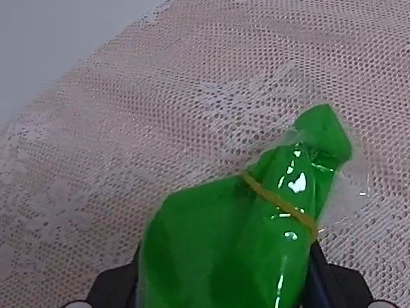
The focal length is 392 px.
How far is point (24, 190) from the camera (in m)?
0.16
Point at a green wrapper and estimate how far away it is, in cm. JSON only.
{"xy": [235, 261], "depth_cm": 9.5}
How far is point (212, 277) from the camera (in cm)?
9.4
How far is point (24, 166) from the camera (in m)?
0.17
